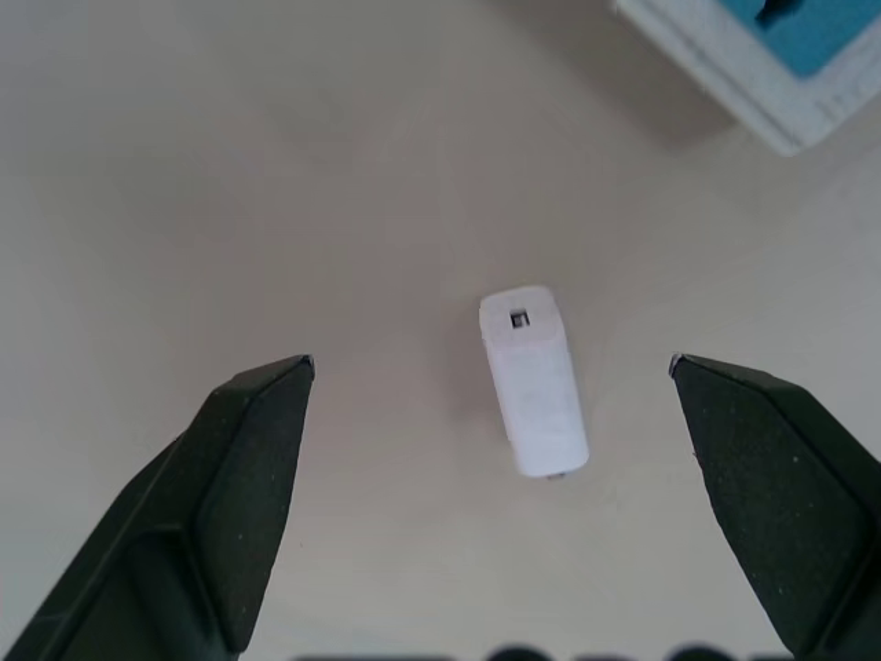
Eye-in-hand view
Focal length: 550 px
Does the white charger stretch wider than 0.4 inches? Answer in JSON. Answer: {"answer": true}
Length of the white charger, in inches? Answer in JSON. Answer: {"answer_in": 2}
